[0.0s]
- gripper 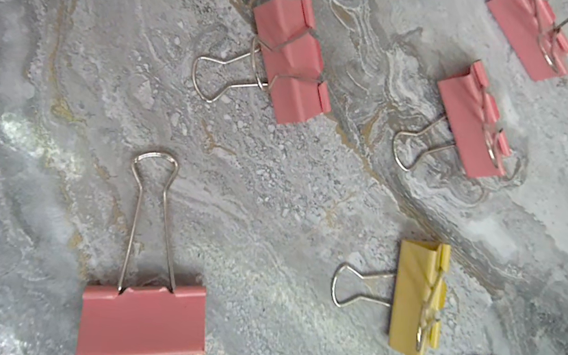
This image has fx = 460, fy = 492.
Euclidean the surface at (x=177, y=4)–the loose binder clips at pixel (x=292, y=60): 2.2 in
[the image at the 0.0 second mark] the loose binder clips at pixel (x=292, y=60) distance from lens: 7.6 in
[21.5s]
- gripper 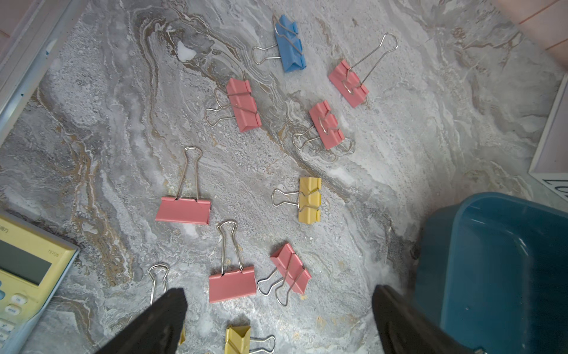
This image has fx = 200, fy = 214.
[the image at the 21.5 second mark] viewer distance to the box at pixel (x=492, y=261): 11.1 in
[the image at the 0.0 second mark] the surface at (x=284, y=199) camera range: 8.6 in
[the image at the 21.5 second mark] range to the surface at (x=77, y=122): 8.0 in
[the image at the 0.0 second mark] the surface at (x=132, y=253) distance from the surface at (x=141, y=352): 1.5 in
